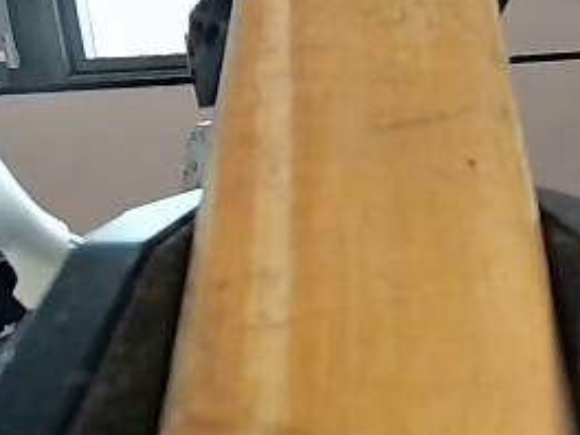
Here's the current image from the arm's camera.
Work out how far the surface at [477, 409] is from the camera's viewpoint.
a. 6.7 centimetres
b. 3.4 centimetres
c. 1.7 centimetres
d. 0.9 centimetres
a
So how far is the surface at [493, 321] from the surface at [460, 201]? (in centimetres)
1.6 centimetres
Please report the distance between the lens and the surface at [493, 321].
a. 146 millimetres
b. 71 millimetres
b
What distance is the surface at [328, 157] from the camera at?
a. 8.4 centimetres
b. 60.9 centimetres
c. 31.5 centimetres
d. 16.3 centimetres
a
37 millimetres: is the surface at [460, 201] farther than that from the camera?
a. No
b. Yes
b
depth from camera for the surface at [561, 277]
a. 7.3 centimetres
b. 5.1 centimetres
a
